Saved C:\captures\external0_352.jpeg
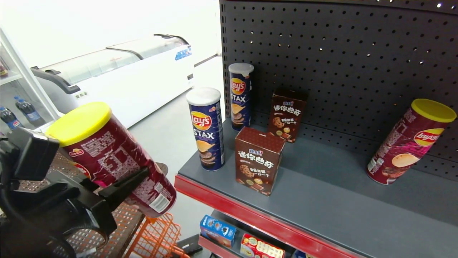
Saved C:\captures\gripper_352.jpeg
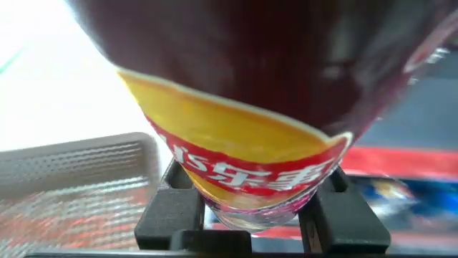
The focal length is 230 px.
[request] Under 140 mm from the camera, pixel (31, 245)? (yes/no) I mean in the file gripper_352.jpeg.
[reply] No.
